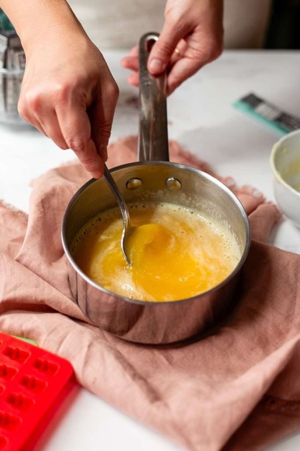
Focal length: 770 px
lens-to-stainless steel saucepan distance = 28 in
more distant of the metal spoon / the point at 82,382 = the metal spoon
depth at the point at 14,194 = 29 in
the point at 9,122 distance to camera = 31 in
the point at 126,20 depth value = 36 in
